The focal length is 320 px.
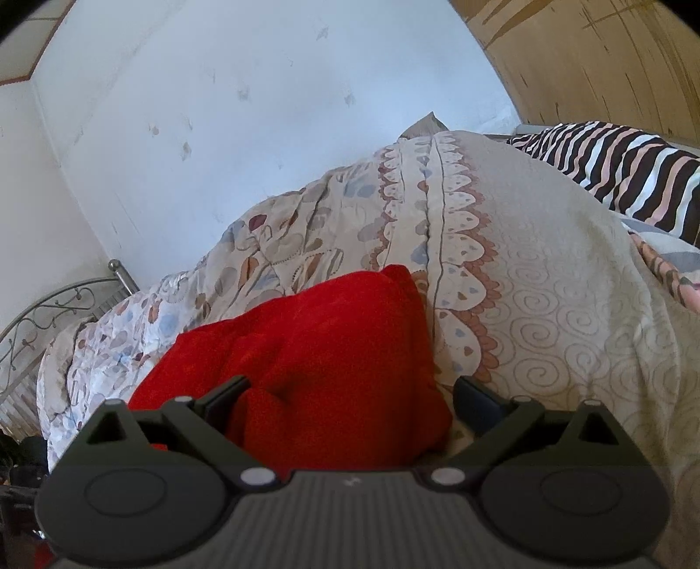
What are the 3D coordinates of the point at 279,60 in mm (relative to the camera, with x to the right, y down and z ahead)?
(-324, -1055, 1090)

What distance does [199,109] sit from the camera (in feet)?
4.017

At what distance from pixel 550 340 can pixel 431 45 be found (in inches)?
54.63

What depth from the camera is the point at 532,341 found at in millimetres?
141

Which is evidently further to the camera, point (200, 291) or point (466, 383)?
point (200, 291)

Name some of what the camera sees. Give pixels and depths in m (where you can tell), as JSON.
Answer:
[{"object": "striped pillow", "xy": [621, 171]}, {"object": "white wall", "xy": [262, 109], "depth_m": 1.214}]

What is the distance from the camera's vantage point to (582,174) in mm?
317

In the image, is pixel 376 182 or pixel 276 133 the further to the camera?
pixel 276 133

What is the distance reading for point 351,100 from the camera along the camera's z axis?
1.161 meters

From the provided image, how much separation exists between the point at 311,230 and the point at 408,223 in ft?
0.676

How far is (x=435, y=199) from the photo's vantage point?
350mm

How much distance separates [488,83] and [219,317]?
132.7cm

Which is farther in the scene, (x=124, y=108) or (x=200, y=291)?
(x=124, y=108)

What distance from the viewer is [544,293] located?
0.541ft

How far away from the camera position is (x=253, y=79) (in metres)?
1.141

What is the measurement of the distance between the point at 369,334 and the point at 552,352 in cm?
8.7

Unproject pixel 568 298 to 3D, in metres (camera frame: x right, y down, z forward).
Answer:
(0.120, -0.003, 0.153)

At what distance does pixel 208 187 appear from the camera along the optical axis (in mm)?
1428
